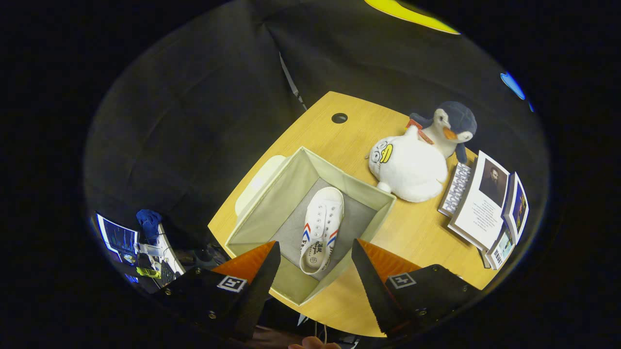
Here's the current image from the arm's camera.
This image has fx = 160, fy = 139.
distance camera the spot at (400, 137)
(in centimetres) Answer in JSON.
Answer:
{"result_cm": 31.9}
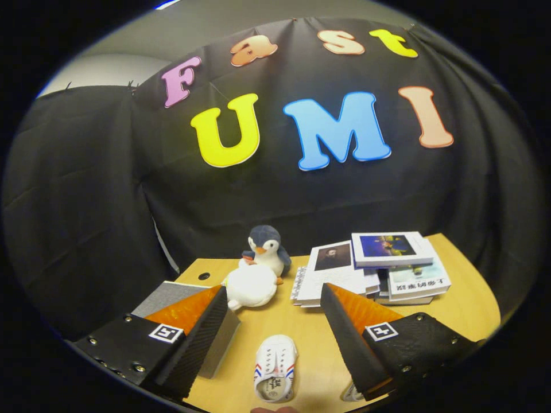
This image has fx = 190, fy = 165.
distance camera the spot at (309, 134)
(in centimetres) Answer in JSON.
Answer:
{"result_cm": 63.0}
